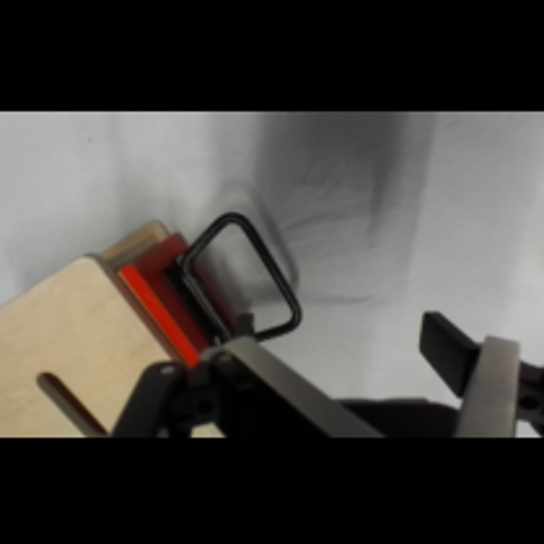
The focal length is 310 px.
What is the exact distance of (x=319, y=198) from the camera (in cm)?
26.1

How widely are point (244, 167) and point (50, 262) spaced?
199 millimetres

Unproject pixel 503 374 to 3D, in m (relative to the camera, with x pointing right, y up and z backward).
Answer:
(0.067, -0.030, -0.090)

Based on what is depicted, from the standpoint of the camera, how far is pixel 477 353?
0.110 meters

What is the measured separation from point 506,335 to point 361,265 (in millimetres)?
159

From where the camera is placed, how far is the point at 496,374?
90mm

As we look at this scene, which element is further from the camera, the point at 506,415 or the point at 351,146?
the point at 351,146

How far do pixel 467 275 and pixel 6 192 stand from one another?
1.332 feet

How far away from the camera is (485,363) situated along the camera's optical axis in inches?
3.73

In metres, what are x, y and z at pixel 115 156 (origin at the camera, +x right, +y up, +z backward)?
(-0.127, 0.093, -0.257)

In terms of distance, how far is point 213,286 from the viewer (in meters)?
0.288

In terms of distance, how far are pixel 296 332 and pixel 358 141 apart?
0.582 ft

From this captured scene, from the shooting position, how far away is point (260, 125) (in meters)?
0.245

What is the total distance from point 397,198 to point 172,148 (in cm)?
18.7

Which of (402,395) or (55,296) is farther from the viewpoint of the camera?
(402,395)

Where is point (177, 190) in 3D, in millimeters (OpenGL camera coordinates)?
(-79, 68, -264)

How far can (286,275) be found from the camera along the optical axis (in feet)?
0.936

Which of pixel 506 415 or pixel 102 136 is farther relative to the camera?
pixel 102 136

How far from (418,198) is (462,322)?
128mm

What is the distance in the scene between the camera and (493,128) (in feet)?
0.783

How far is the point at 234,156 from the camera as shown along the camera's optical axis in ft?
0.831

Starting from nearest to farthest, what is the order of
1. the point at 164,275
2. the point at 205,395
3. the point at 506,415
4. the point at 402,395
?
the point at 506,415 < the point at 205,395 < the point at 164,275 < the point at 402,395

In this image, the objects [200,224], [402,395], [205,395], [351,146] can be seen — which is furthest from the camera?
[402,395]
